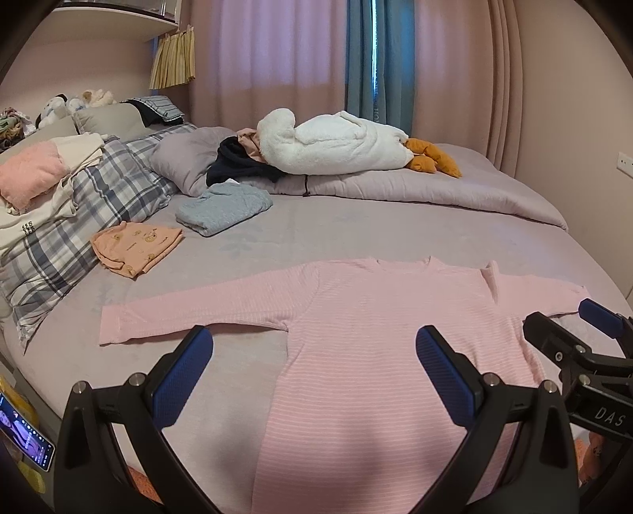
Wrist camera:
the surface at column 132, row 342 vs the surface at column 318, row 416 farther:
The surface at column 132, row 342
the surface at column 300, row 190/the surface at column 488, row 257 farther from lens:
The surface at column 300, row 190
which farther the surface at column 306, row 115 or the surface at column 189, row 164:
The surface at column 306, row 115
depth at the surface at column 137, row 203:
57.6 centimetres
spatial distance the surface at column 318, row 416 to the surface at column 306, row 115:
149.6 centimetres
